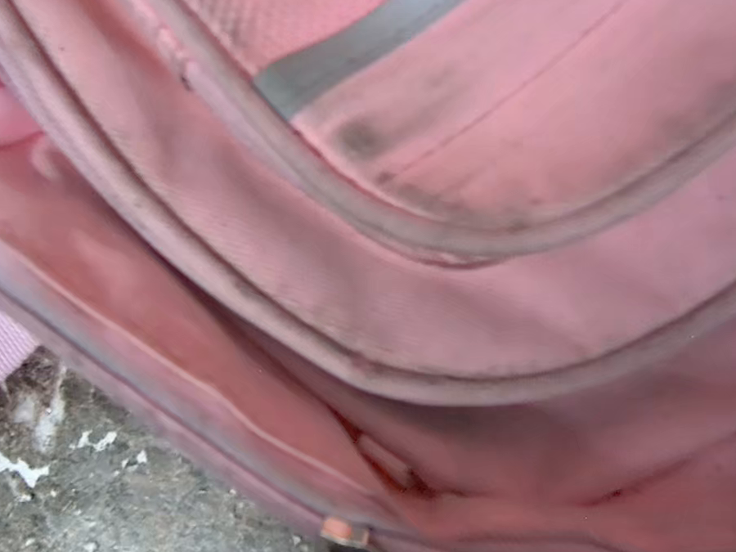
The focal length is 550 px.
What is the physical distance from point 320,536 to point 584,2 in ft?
0.316

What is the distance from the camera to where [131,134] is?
0.295ft

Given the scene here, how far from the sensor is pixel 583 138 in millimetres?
95

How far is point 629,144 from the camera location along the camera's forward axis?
94mm

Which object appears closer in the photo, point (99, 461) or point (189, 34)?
point (189, 34)

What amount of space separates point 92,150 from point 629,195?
0.090m

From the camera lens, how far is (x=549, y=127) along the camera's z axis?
0.312 ft

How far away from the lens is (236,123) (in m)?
0.092

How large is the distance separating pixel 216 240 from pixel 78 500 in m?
0.123

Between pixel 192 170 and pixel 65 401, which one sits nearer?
pixel 192 170

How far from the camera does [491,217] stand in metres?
0.093

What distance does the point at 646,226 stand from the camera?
9.5cm

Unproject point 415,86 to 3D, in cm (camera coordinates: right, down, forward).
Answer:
(0.8, -3.1, 9.6)

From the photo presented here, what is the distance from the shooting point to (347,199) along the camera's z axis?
0.092 metres

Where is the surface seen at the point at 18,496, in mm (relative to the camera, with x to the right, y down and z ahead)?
(-109, 64, 169)

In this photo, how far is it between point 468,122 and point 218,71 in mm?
43

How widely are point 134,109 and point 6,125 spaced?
0.030 m

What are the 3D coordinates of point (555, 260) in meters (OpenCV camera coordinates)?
(0.032, -0.002, 0.094)

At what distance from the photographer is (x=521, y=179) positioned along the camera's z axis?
0.094m

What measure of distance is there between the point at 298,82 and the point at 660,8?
0.065 metres

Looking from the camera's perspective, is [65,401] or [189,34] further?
[65,401]
